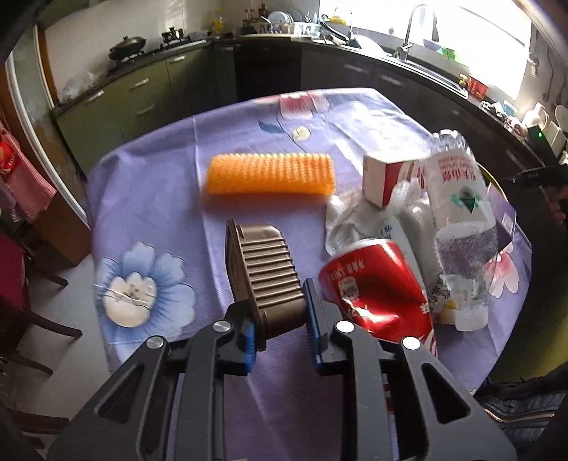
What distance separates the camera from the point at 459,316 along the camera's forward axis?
0.13m

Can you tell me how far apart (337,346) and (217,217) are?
188mm

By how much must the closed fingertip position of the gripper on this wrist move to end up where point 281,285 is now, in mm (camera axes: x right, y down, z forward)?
(0, -10, -32)

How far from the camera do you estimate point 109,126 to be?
3.371ft

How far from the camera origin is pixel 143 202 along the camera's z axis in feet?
0.78

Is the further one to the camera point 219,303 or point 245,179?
point 245,179

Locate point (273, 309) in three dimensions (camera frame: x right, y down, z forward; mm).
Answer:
(-3, 33, 90)

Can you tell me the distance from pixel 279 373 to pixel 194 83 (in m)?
1.85

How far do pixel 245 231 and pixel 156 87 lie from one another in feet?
5.57

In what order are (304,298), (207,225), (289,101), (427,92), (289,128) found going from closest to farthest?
(304,298) → (207,225) → (289,128) → (289,101) → (427,92)

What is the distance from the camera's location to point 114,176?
9.93 inches

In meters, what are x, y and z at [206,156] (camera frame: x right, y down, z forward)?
(-0.109, -0.110, 0.289)

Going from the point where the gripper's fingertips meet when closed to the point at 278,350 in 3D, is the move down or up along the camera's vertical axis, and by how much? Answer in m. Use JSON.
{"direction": "down", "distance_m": 0.057}

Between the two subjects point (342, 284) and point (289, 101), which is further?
point (289, 101)

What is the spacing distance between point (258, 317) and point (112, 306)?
179mm

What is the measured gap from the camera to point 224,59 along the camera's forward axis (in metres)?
1.20

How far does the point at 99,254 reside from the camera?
19.3cm

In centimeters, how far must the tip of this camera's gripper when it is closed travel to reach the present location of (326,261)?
8.1

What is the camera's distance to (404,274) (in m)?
0.11

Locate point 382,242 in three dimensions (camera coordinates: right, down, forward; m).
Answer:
(0.063, 0.006, 0.127)

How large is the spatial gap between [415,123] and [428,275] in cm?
40.7

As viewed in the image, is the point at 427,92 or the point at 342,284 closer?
the point at 342,284

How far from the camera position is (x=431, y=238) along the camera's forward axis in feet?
0.53

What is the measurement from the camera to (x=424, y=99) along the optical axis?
0.61 m

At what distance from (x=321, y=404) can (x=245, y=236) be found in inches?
5.49

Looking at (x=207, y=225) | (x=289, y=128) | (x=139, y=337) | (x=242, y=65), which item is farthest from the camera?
(x=242, y=65)

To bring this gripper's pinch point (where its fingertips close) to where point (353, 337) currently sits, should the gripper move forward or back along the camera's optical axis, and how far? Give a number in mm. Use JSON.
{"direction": "back", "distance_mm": 61}
